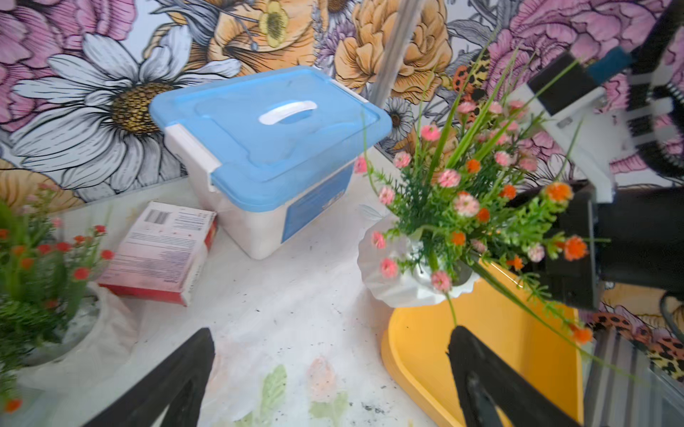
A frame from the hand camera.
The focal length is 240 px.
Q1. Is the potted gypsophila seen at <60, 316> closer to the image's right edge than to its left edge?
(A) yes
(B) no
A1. B

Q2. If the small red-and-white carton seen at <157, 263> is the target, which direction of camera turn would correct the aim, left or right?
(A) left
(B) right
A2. A

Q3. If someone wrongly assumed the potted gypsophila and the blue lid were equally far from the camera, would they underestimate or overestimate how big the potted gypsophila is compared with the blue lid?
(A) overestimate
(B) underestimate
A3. A

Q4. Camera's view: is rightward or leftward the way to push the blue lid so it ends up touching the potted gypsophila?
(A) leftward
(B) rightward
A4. A

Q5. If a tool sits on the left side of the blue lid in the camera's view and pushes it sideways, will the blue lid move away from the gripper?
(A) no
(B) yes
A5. A

